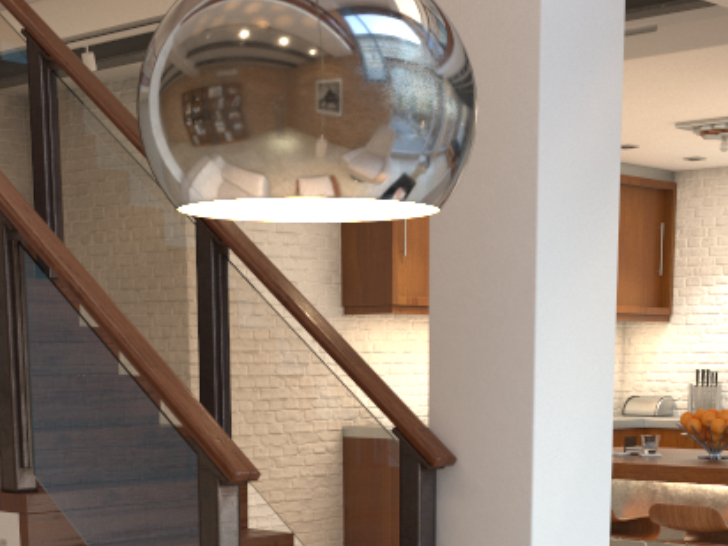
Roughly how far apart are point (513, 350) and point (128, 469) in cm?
128

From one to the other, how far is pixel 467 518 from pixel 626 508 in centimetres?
223

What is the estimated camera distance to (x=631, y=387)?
507 inches

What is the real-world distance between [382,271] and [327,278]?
39 centimetres

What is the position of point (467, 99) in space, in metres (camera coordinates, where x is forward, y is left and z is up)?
(1.48, -0.09, 0.15)

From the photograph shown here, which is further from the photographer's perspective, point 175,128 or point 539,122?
point 539,122

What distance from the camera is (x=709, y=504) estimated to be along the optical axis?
270 inches

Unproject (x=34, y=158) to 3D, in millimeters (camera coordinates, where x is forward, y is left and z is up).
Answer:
(6636, 1343, 444)

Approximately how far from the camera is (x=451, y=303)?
17.1 ft

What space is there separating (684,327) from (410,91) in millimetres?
11443

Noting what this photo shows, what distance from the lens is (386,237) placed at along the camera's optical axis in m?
10.3

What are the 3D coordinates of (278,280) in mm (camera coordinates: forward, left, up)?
(5680, 305, -30)

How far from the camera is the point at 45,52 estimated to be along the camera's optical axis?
660 cm

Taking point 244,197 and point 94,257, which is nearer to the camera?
point 244,197

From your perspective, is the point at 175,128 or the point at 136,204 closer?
the point at 175,128

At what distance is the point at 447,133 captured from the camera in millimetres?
1453

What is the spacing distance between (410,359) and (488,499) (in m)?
5.95

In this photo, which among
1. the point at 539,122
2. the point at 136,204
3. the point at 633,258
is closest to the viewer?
the point at 539,122

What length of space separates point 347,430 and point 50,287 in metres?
1.11

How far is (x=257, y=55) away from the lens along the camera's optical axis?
1.39m

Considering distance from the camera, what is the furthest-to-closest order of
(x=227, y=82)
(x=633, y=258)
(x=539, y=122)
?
(x=633, y=258) → (x=539, y=122) → (x=227, y=82)

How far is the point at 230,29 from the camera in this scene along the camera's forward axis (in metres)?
1.41

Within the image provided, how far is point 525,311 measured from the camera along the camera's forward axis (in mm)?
5000
